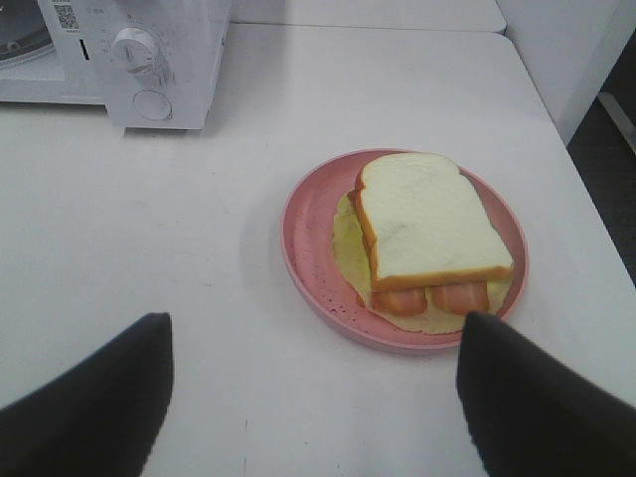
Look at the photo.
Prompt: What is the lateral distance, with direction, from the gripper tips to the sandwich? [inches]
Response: Right: 3.3 inches

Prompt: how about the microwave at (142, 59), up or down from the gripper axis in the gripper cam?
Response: Up

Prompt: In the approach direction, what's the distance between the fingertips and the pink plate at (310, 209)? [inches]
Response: Around 12.9 inches

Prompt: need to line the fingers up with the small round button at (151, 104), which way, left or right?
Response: Left

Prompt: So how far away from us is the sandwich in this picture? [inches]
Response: Around 14.9 inches

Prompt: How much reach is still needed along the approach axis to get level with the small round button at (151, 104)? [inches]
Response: Around 15.7 inches

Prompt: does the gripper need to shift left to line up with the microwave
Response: Yes

